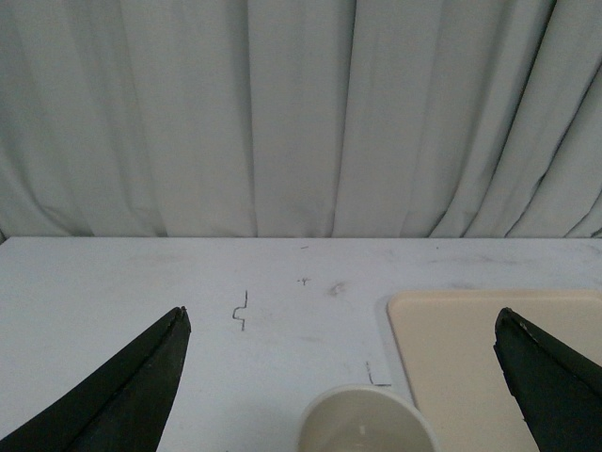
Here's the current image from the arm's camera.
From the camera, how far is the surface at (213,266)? 547 millimeters
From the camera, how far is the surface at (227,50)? 436 millimeters
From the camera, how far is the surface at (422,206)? 581 millimeters
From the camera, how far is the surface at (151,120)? 472 millimeters
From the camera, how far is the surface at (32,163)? 523 millimeters
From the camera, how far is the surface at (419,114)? 476 millimeters
